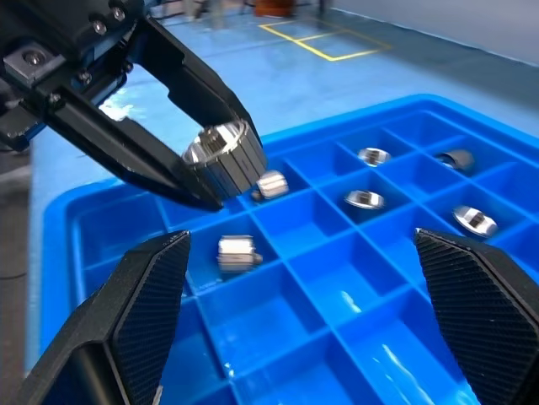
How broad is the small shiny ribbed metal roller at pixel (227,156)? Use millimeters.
approximately 33 millimeters
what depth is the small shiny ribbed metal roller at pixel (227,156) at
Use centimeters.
approximately 13.8 centimeters
